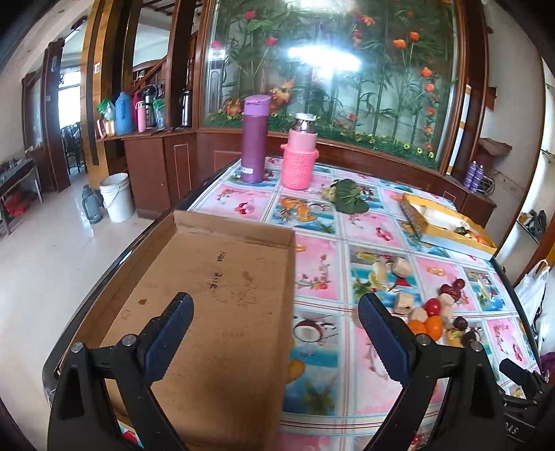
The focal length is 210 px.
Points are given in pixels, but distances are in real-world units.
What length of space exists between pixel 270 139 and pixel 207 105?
0.544m

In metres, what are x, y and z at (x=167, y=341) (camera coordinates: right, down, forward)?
(-0.047, 0.046, 0.074)

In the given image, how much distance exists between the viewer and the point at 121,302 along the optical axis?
201mm

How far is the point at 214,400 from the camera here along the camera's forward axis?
14.4cm

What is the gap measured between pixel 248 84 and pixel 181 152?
655 mm

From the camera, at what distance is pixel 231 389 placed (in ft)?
0.512

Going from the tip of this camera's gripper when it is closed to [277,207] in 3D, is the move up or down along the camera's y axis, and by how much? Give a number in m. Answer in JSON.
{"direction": "up", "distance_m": 0.088}

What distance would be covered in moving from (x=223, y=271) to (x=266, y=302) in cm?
7.4

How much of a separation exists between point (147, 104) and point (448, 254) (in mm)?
1952

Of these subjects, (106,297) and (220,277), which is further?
(220,277)

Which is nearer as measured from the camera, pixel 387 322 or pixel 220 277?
pixel 387 322

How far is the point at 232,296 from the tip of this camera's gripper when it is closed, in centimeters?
13.4

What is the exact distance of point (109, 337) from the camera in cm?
16.5

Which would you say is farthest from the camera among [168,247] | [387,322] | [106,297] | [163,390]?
[168,247]

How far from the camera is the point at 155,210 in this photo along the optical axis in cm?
153.0

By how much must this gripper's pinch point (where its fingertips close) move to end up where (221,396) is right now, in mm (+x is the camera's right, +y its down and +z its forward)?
(-50, 114, 18)

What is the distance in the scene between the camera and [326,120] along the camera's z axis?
4.032ft

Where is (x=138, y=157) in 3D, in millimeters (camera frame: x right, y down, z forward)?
(-1034, -567, 1277)

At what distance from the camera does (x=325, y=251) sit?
339mm

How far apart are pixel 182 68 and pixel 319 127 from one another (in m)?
1.122

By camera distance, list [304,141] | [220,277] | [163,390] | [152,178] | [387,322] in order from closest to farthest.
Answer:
[387,322]
[163,390]
[220,277]
[304,141]
[152,178]

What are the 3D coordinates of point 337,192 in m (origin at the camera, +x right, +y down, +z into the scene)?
(0.133, -0.089, 0.447)

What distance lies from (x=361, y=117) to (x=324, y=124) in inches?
10.21

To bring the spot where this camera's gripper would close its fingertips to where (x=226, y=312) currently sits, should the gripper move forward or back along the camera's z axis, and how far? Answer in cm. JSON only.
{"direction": "forward", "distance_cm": 9.6}

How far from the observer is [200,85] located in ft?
3.635

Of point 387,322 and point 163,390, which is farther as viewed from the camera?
point 163,390

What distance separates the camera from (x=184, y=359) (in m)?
0.172
